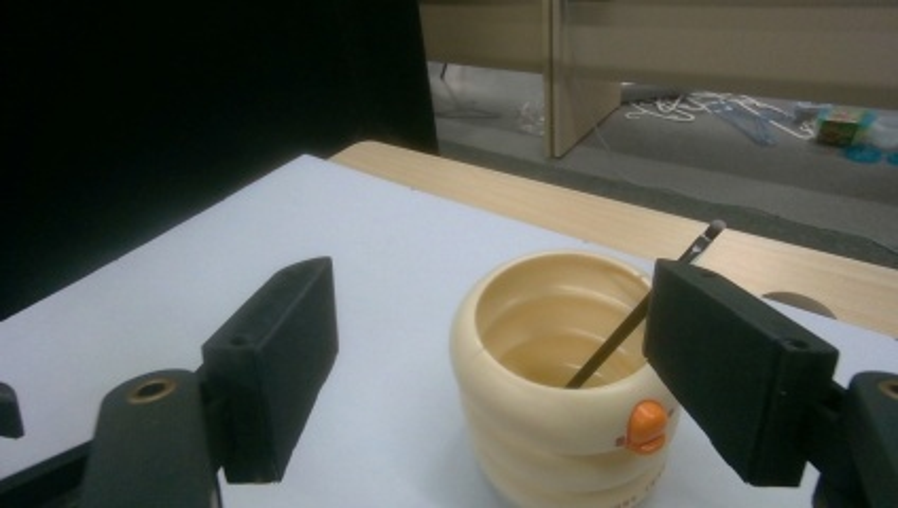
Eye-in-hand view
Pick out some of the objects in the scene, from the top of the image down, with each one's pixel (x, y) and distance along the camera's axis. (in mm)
white cable: [685, 109]; 1972 mm
blue plastic object: [863, 153]; 1529 mm
black stirring stick: [640, 310]; 188 mm
cream ceramic cup: [524, 331]; 255 mm

